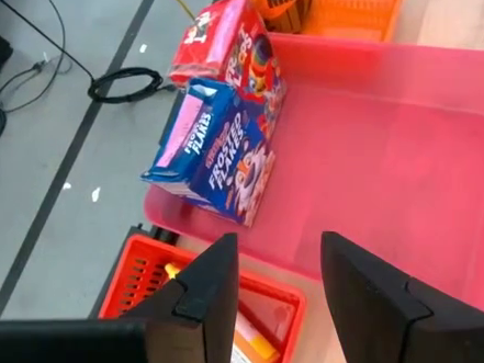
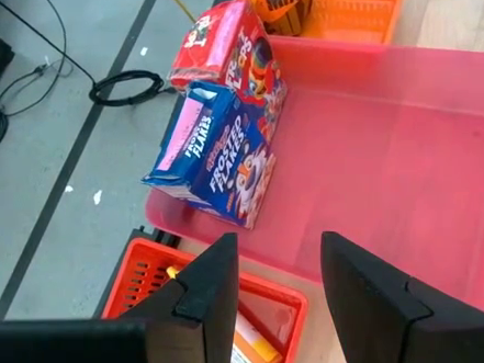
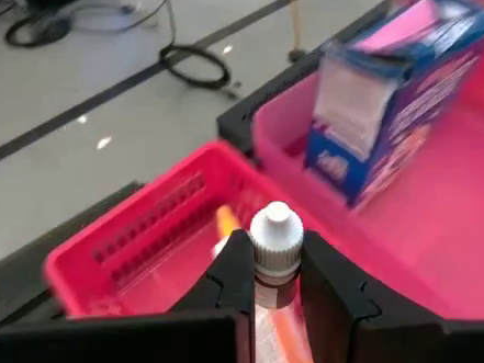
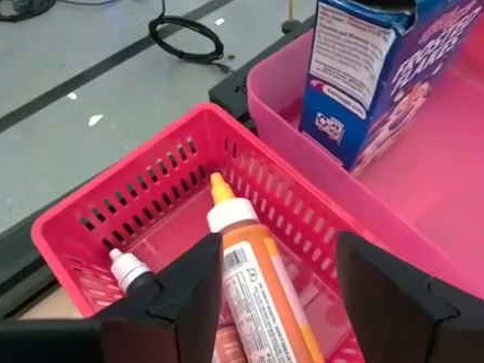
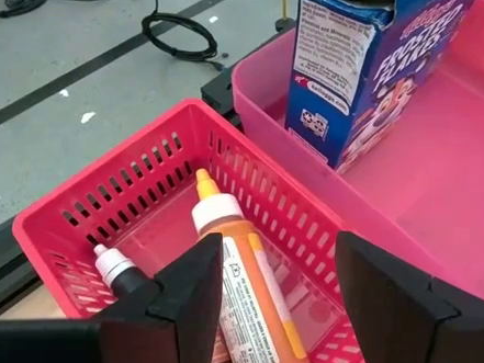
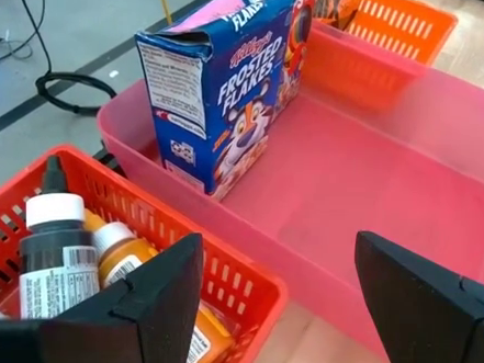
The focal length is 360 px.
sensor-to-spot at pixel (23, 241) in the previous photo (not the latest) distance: 6 inches
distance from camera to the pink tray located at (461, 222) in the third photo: 9 inches
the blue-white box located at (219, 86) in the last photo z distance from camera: 7 inches
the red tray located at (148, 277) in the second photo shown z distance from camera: 12 inches
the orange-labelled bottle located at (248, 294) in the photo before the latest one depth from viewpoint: 7 inches
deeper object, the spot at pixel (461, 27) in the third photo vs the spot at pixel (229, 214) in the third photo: The spot at pixel (229, 214) in the third photo
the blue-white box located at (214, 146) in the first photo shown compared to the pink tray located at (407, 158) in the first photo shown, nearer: The blue-white box
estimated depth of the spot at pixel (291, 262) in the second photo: 12 inches
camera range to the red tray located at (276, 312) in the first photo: 11 inches
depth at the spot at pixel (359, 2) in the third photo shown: 71 inches
